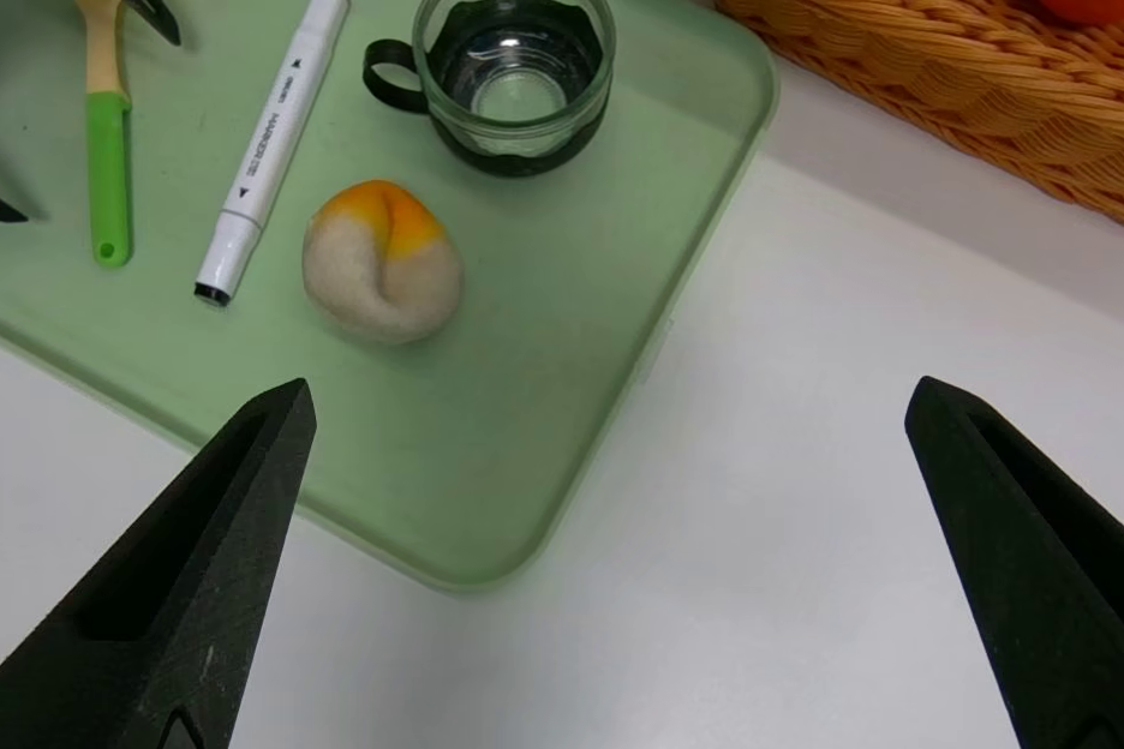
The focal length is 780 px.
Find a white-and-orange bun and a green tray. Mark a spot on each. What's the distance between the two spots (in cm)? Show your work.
White-and-orange bun: at (382, 259), depth ≈ 28.9 cm
Green tray: at (462, 415), depth ≈ 31.7 cm
Gap across the image ≈ 6.3 cm
Depth gap = 31.7 − 28.9 = 2.8 cm
Total distance = √(gap across the image² + depth gap²) = √(6.3² + 2.8²) = 6.9 cm
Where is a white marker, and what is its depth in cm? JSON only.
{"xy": [249, 202], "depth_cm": 31.8}
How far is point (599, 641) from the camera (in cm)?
30.2
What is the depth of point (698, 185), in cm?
33.3
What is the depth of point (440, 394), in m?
0.319
